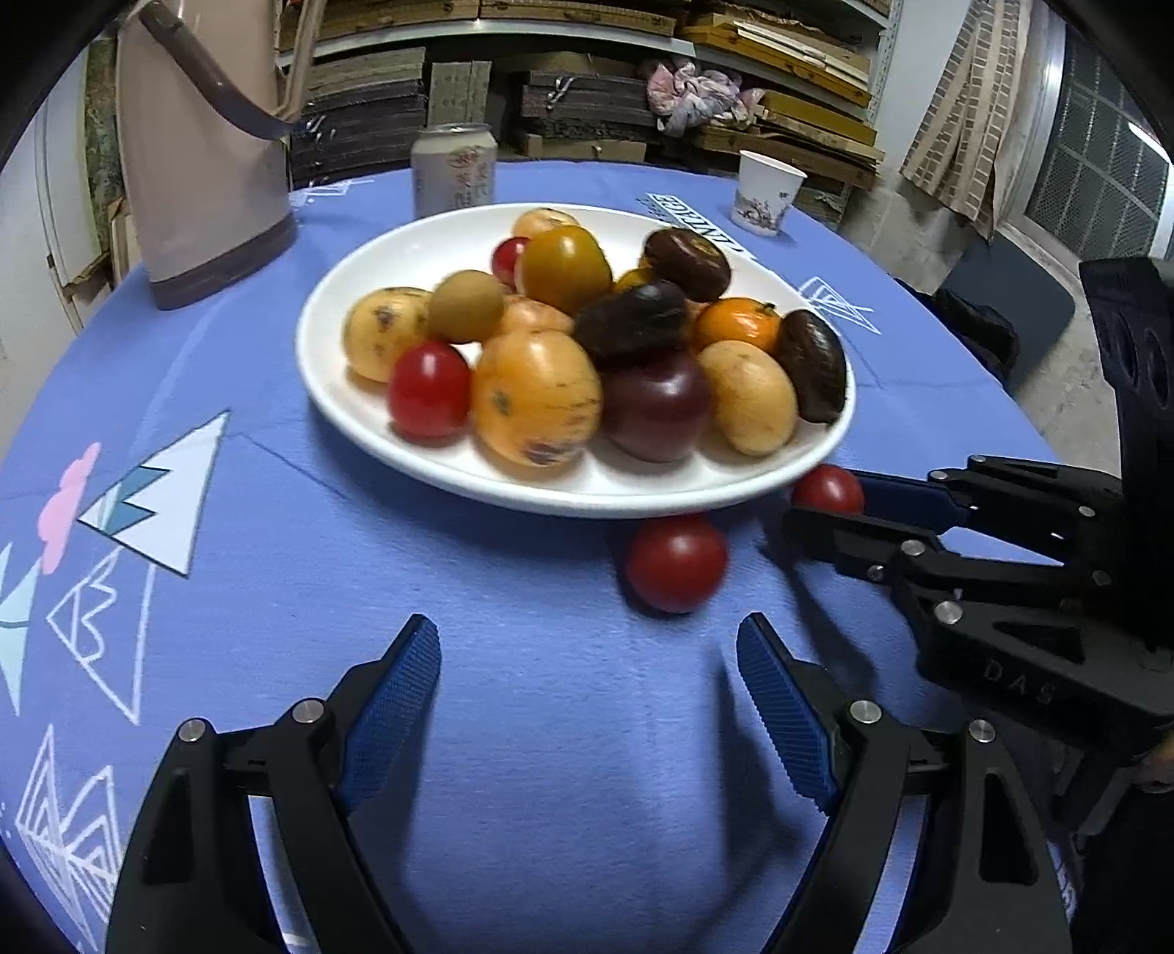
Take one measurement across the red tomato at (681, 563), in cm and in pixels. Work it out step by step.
True size ≈ 2.9 cm
Edge pixels: (626, 563), (727, 563)
Size in the image = 727 − 626 = 101 px
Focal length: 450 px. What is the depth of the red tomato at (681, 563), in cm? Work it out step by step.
Depth = focal length × true size ÷ size in the image = 450 × 2.9 ÷ 101 = 12.9 cm
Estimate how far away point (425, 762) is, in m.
0.101
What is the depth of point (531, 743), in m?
0.109
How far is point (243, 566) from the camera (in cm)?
12.5
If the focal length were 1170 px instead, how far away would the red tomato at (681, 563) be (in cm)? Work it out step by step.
Depth = focal length × true size ÷ size in the image = 1170 × 2.9 ÷ 101 = 33.6 cm
